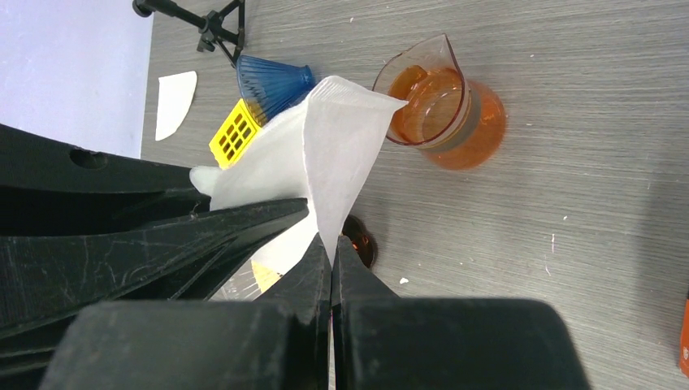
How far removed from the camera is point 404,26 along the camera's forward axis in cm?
39.6

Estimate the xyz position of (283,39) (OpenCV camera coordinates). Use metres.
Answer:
(-0.081, -0.226, 0.495)

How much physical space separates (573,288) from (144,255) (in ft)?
1.12

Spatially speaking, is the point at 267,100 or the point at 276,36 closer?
the point at 267,100

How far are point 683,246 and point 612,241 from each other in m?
0.04

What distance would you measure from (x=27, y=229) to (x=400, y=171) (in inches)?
13.51

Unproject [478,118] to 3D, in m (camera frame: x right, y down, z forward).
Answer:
(0.111, -0.065, 0.281)

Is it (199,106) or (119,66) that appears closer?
(199,106)

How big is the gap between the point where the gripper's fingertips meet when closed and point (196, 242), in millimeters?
57

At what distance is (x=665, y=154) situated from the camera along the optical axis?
0.28 m

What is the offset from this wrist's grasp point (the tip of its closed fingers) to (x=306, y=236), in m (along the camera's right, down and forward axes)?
(-0.012, -0.002, 0.003)

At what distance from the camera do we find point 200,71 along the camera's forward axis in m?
0.59

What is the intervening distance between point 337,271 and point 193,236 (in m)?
0.05

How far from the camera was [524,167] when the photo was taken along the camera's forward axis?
33.0 cm

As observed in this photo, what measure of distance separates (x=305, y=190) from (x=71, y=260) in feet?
0.27

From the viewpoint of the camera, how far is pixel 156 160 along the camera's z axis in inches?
26.37

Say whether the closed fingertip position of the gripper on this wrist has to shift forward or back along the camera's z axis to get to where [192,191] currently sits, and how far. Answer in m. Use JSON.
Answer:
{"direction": "back", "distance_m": 0.026}

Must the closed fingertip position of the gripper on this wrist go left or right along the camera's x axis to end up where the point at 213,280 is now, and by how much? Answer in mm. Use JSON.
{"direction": "left", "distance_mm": 48}

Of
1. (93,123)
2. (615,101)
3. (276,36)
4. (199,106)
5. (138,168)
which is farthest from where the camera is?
(93,123)

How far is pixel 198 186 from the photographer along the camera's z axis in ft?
0.41

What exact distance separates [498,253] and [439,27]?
0.24 meters

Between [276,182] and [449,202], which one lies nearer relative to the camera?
[276,182]

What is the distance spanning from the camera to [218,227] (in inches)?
4.77

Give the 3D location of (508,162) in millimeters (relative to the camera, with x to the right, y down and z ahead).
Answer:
(162, -35, 337)

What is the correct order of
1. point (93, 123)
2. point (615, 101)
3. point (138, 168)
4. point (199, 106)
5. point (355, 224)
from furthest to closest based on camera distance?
point (93, 123) → point (199, 106) → point (355, 224) → point (615, 101) → point (138, 168)

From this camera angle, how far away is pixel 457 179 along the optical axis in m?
0.36

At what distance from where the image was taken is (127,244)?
0.10 meters
